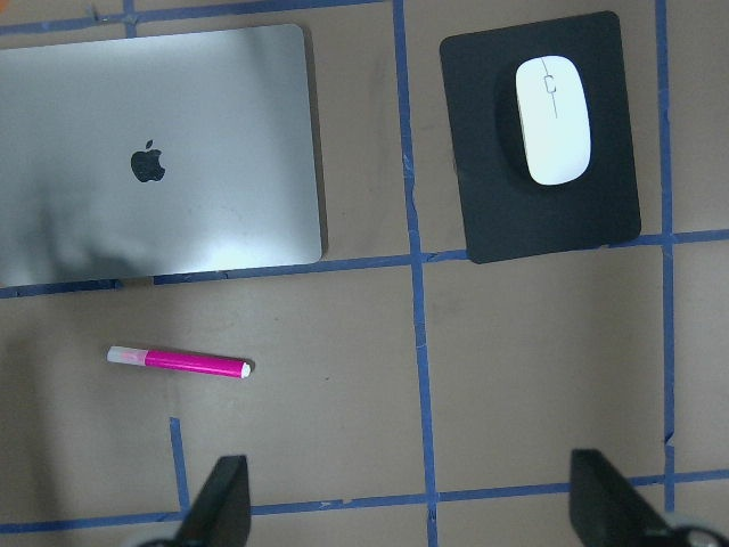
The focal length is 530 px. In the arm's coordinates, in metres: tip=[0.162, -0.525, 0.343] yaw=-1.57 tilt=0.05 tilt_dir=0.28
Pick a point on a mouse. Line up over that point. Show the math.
Mouse: at (550, 91)
Going straight down, the gripper lands at: (385, 316)
Gap right in the image ≈ 0.147 m
Gap up in the image ≈ 0.200 m
Image right, in the arm's axes = (cos(yaw), sin(yaw)) = (cos(-1.57), sin(-1.57)) = (0.001, -1.000)
Image up, in the arm's axes = (-sin(yaw), cos(yaw)) = (1.000, 0.001)
Move = gap right * image right + gap up * image up = 0.147 * (0.001, -1.000) + 0.200 * (1.000, 0.001) = (0.200, -0.147) m
Target = tip + move = (0.162, -0.525) + (0.200, -0.147) = (0.362, -0.672) m
Length of the move = sqrt(0.200^2 + (-0.147)^2) = 0.248 m
Lined up before the move (within 0.02 m)? 0.248 >= 0.02, so no
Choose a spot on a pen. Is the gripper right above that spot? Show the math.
Pen: at (142, 358)
Going straight down, the gripper lands at: (385, 316)
Gap right in the image ≈ -0.233 m
Gap up in the image ≈ -0.036 m
Image right, in the arm's axes = (cos(yaw), sin(yaw)) = (cos(-1.57), sin(-1.57)) = (0.001, -1.000)
Image up, in the arm's axes = (-sin(yaw), cos(yaw)) = (1.000, 0.001)
Move = gap right * image right + gap up * image up = -0.233 * (0.001, -1.000) + (-0.036) * (1.000, 0.001) = (-0.036, 0.233) m
Target = tip + move = (0.162, -0.525) + (-0.036, 0.233) = (0.126, -0.292) m
Length of the move = sqrt((-0.036)^2 + 0.233^2) = 0.236 m
Lined up (within 0.02 m)? 0.236 >= 0.02, so no
